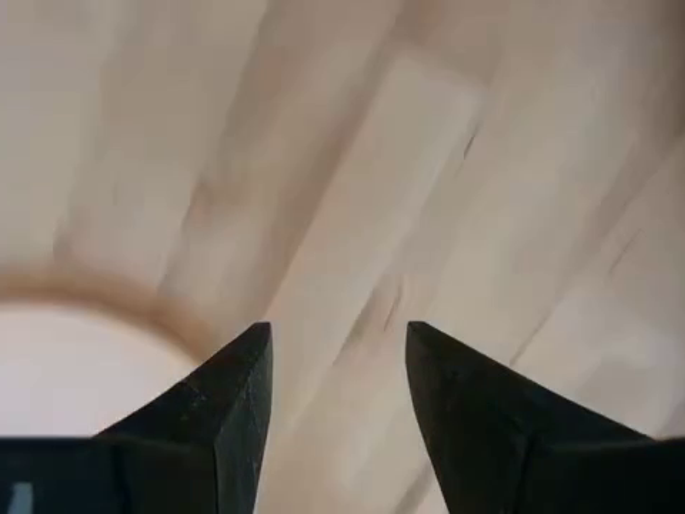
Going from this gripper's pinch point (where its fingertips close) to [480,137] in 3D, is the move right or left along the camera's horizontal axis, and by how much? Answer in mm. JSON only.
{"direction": "right", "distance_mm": 56}

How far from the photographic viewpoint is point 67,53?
15.7 centimetres

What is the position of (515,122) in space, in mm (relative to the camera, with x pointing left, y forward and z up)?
(-71, 200, 56)

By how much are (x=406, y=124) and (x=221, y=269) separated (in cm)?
9.9

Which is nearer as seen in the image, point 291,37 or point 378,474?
point 291,37

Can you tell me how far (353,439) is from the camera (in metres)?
0.262

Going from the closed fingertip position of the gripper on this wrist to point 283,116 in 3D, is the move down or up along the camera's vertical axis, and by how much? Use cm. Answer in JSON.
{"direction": "up", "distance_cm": 7.4}

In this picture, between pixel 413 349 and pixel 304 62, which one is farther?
pixel 304 62

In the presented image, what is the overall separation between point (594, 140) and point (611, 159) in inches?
0.52

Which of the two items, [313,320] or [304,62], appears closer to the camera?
[304,62]

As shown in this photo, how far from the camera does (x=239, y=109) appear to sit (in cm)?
17.7

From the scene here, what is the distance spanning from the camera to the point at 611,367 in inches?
10.69

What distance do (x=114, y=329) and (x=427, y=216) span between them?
151mm

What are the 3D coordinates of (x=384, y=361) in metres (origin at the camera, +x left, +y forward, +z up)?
(-0.021, 0.242, -0.054)

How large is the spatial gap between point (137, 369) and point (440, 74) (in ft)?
0.618

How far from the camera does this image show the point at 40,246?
183 mm

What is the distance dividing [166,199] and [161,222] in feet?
0.034

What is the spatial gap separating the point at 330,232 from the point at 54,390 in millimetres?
154

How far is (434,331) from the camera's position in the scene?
0.333ft

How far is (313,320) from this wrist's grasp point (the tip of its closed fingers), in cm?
11.6

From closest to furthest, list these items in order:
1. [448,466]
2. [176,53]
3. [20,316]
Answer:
1. [448,466]
2. [176,53]
3. [20,316]

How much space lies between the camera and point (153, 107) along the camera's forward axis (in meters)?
0.170

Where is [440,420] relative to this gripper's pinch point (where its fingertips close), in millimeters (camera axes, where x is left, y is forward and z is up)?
(-18, -21, -11)

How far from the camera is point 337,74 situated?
0.179 m

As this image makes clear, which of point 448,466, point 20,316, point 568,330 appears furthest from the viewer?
point 568,330

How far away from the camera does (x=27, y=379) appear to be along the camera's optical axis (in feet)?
0.678

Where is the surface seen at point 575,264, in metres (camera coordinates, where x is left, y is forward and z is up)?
(-0.113, 0.237, -0.004)
